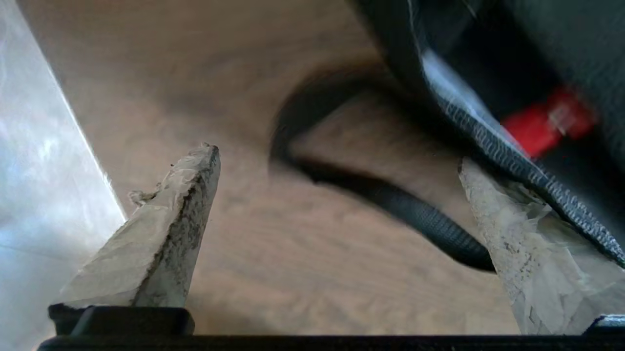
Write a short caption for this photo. Gripper jaws beside a black bag
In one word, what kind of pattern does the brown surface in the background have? Woodgrain
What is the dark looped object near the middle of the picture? A black strap
Work out how far the spot at (197, 105) is from the camera's viewpoint. 311 millimeters
